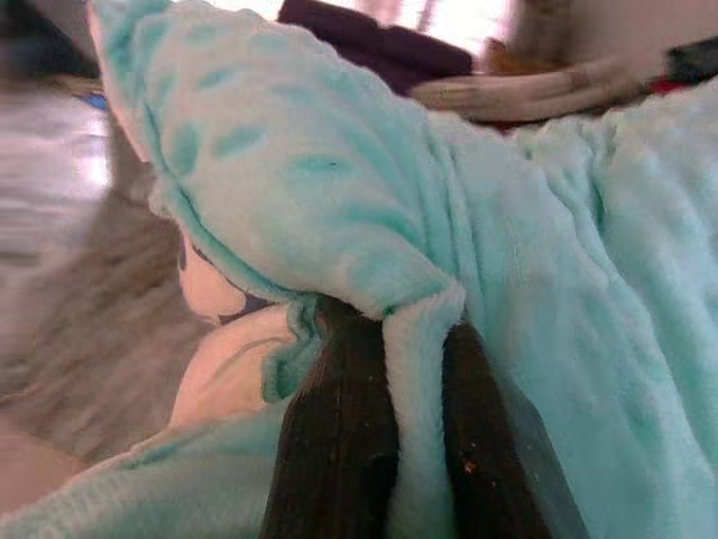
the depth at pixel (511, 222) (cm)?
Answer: Approximately 11.6 cm.
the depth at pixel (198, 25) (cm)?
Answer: Approximately 12.3 cm.
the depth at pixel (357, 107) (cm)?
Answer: Approximately 11.3 cm.
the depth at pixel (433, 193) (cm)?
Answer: Approximately 11.1 cm.
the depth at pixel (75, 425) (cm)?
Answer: Approximately 93.8 cm.
